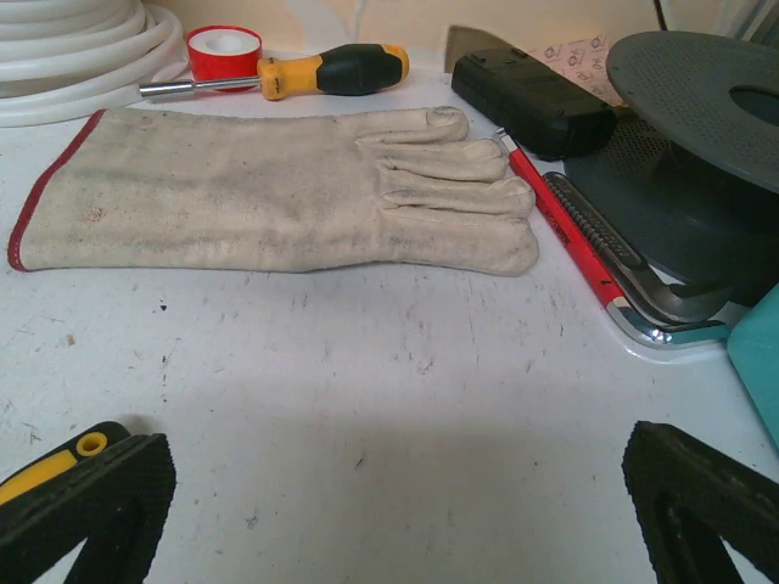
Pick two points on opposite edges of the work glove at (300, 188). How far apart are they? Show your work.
Actual span ≈ 24.9 cm
Endpoints: (32, 186), (533, 191)
Span in pixels = √((533 - 32)² + (191 - 186)²) = 501 px
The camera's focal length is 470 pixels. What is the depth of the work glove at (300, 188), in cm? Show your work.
Distance = focal length × actual span / span in pixels = 470 × 24.9 / 501 = 23.4 cm
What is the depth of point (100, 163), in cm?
23.8
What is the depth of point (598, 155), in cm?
32.0
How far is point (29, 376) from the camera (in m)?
0.175
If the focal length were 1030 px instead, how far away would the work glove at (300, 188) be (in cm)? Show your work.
Distance = focal length × actual span / span in pixels = 1030 × 24.9 / 501 = 51.2 cm
